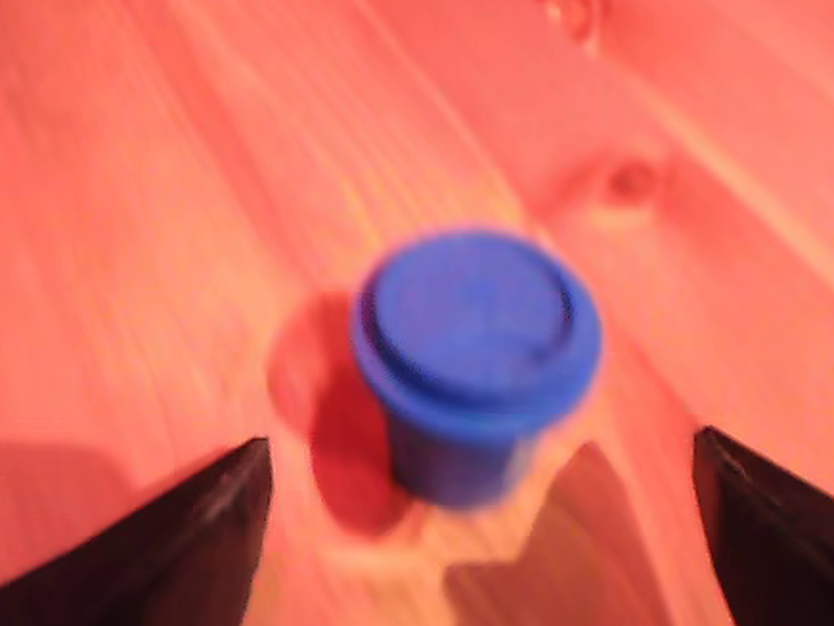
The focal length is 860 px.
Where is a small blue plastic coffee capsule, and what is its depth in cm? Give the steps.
Position in the image: (479, 335)
Edges: (377, 397), (599, 324)
Span in the image = √((599 - 377)² + (397 - 324)²) = 234 px
Real span ≈ 3.2 cm
Depth = focal length · real span / span in the image = 860 · 3.2 / 234 = 11.8 cm
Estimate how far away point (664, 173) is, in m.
0.20
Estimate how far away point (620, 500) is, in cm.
15.0
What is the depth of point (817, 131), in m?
0.22
